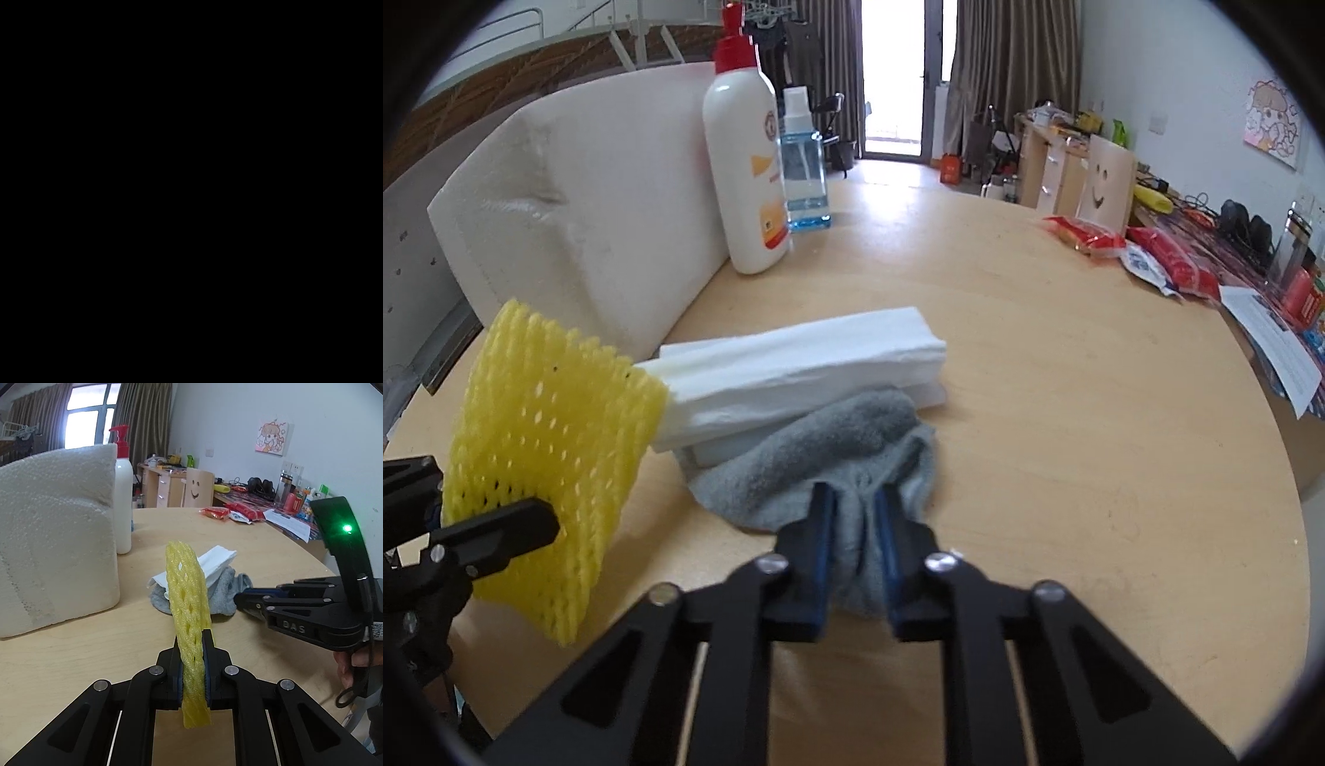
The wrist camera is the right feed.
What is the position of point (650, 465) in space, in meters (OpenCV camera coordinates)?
(-0.091, 0.029, 0.141)

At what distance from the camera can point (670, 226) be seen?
171mm

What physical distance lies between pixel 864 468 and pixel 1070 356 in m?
0.141

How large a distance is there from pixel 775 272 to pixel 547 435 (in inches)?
7.44

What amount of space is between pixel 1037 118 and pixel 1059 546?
2.452m

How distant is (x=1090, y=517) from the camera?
4.78 inches

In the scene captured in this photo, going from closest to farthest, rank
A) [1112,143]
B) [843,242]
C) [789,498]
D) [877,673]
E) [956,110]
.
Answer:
[877,673] < [789,498] < [843,242] < [1112,143] < [956,110]

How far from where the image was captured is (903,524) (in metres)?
0.096

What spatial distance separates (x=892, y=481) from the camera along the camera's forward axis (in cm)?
12.4

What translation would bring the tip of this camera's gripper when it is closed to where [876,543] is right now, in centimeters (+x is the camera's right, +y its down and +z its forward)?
(0.6, 0.8, -2.1)

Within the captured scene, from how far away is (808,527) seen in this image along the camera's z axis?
0.095m

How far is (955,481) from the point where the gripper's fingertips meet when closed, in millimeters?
40

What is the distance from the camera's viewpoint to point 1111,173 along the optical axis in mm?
517

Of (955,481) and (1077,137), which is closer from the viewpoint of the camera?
(955,481)

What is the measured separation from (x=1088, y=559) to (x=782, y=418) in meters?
0.131

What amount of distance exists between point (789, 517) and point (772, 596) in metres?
0.051

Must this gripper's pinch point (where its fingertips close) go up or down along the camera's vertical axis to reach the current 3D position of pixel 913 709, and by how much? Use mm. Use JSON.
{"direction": "down", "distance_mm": 61}

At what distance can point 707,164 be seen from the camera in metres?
0.184

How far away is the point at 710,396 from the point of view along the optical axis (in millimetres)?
118

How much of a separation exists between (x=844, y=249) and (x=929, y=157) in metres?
3.477

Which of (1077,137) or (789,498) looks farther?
(1077,137)

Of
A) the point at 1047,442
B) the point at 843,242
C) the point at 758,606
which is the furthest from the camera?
the point at 843,242

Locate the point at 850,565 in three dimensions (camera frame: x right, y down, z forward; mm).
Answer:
(-1, 51, 104)

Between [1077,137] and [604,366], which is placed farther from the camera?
[1077,137]

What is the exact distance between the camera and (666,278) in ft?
0.596

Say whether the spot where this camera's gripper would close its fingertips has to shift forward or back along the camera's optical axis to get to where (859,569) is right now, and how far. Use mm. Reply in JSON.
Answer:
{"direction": "back", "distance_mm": 24}

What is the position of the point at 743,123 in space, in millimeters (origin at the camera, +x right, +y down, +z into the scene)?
(-64, -160, 155)
